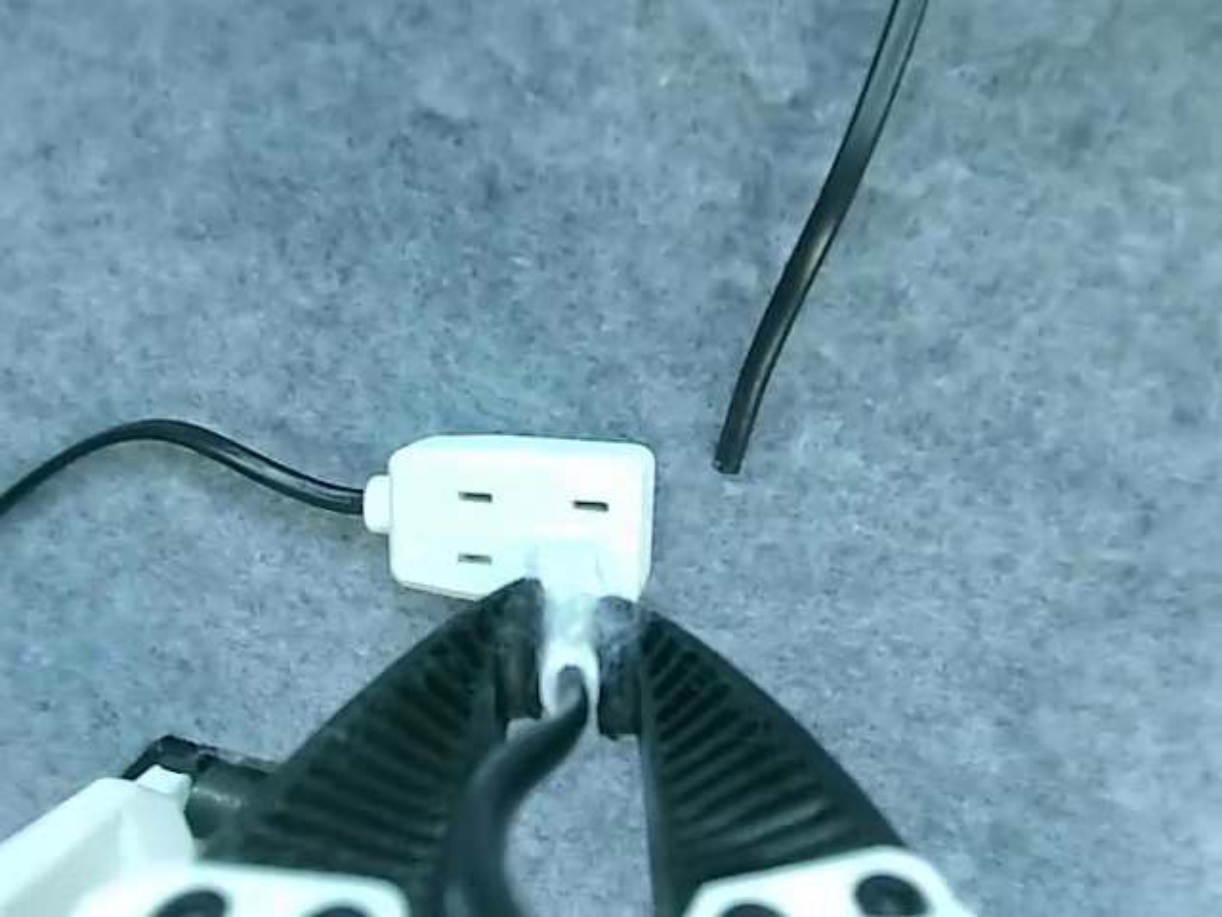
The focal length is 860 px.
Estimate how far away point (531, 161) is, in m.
0.162
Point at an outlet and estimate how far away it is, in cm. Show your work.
Location: (518, 507)
Opposite edges: (363, 516), (653, 519)
Size in the image = √((653 - 363)² + (519 - 516)²) = 290 px
Real size ≈ 5.8 cm
Distance from the camera = focal length × real size / size in the image = 860 × 5.8 / 290 = 17.2 cm
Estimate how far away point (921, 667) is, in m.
0.171
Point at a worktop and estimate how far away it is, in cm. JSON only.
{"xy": [993, 230], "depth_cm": 15.1}
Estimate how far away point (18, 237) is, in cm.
18.2
